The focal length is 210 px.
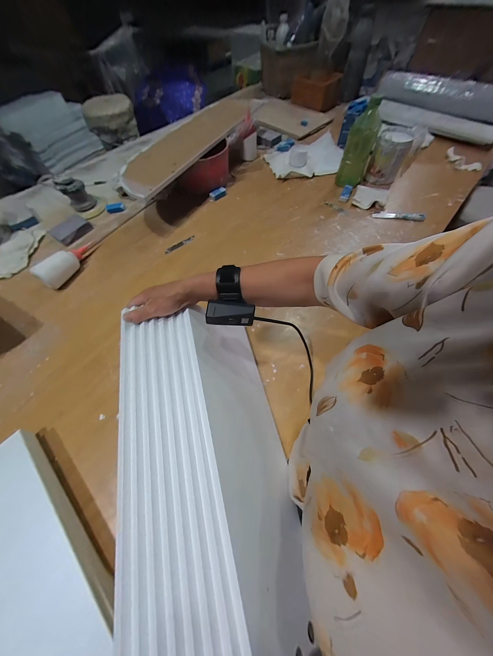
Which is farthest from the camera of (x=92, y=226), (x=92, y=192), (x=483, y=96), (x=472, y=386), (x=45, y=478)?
(x=483, y=96)

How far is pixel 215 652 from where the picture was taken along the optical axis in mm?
190

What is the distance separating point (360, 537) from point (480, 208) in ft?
4.554

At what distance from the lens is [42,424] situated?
1.340ft

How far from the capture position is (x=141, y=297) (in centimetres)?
35.3

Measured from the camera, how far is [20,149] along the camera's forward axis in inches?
66.69

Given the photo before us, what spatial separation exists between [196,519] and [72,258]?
644 millimetres

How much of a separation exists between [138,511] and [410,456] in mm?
277

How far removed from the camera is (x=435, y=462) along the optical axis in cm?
13.8

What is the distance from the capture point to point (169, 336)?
0.341 meters

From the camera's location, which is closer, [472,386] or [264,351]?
[472,386]

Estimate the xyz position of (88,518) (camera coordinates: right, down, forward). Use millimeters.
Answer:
(-251, 301, 338)

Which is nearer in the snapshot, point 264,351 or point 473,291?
point 473,291

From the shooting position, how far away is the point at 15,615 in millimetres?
286

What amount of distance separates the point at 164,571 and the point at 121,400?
0.623ft

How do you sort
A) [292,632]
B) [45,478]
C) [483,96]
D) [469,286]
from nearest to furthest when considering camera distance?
[469,286]
[292,632]
[45,478]
[483,96]

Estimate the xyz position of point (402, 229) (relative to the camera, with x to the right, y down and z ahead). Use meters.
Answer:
(0.449, -0.285, 0.622)

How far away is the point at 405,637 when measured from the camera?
115 millimetres

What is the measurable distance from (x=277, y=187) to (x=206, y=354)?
0.700 meters

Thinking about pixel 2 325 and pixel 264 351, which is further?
pixel 2 325

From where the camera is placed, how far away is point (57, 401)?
43.0 cm

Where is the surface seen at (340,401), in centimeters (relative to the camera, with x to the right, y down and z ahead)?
(8.8, 7.0, 20.4)

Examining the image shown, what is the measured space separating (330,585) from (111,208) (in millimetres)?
923
